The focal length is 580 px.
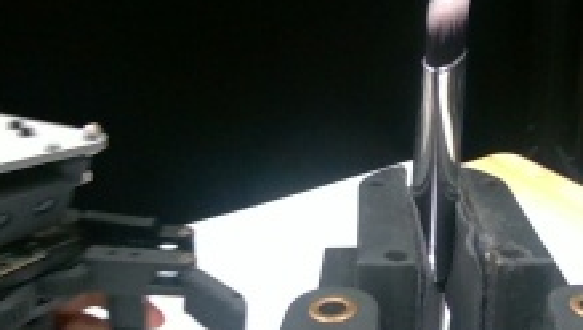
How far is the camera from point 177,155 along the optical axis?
3.997 feet

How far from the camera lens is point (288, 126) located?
129.2cm

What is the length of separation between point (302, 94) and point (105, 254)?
1.026 metres

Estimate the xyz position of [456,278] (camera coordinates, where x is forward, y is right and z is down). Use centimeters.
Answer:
(8.6, 2.5, 1.7)

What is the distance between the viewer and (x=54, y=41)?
106.6cm

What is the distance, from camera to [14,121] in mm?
273

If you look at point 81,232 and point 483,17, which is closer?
point 81,232

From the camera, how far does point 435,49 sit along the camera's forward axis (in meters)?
0.088

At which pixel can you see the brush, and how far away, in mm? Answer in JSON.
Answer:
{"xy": [440, 110], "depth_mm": 89}

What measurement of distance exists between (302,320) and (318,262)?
0.435 m

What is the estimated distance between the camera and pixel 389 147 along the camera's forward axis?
1.419m

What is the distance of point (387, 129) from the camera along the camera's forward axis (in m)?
1.394

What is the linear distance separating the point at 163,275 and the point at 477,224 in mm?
214

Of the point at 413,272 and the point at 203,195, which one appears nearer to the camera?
the point at 413,272

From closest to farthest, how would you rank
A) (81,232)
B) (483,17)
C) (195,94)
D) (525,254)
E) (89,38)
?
(525,254) < (81,232) < (89,38) < (195,94) < (483,17)

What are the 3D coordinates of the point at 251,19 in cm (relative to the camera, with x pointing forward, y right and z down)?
(118.2, -7.4, -28.9)

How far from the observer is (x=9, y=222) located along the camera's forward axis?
10.52 inches

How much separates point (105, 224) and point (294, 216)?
11.60 inches
